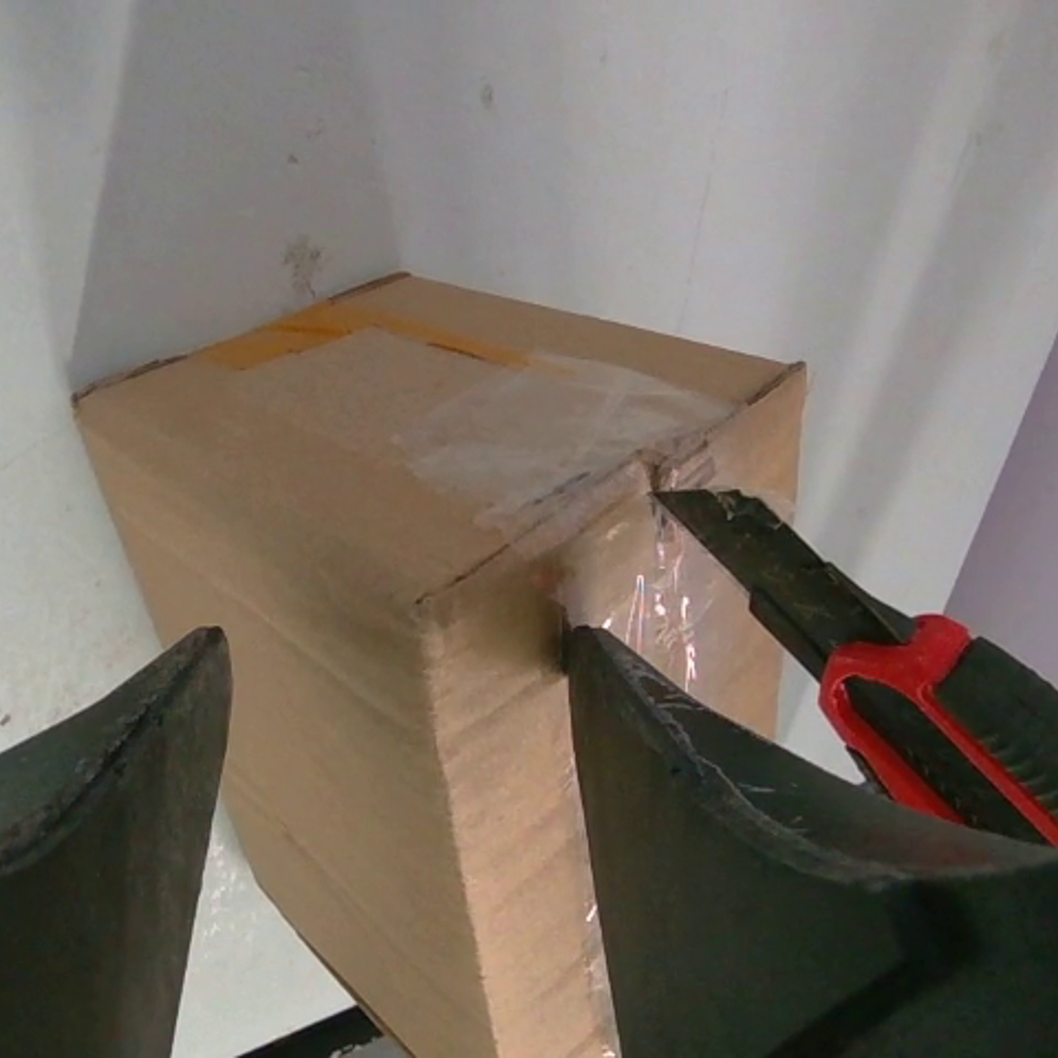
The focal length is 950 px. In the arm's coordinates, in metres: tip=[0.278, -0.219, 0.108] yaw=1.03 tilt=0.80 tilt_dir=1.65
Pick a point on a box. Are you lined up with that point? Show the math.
Box: pixel (382, 468)
Spot straight below the gripper: (397, 643)
Error right in the picture ≈ 0.012 m
Error up in the picture ≈ 0.020 m
Picture right, in the arm's axes = (cos(yaw), sin(yaw)) = (cos(1.03), sin(1.03)) = (0.515, 0.857)
Picture up, in the arm's axes = (-sin(yaw), cos(yaw)) = (-0.857, 0.515)
Move = error right × picture right + error up × picture up = 0.012 × (0.515, 0.857) + 0.020 × (-0.857, 0.515) = (-0.011, 0.021) m
Goal = tip + move = (0.278, -0.219) + (-0.011, 0.021) = (0.267, -0.198) m
Distance to move = √((-0.011)² + 0.021²) = 0.024 m
Lined up (within 0.02 m)? 0.024 ≥ 0.02, so no
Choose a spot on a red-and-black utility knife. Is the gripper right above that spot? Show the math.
Red-and-black utility knife: pixel (966, 737)
Spot straight below the gripper: (397, 643)
Error right in the picture ≈ 0.044 m
Error up in the picture ≈ 0.001 m
Picture right, in the arm's axes = (cos(yaw), sin(yaw)) = (cos(1.03), sin(1.03)) = (0.515, 0.857)
Picture up, in the arm's axes = (-sin(yaw), cos(yaw)) = (-0.857, 0.515)
Move = error right × picture right + error up × picture up = 0.044 × (0.515, 0.857) + 0.001 × (-0.857, 0.515) = (0.022, 0.038) m
Goal = tip + move = (0.278, -0.219) + (0.022, 0.038) = (0.300, -0.181) m
Distance to move = √(0.022² + 0.038²) = 0.044 m
Lined up (within 0.02 m)? 0.044 ≥ 0.02, so no
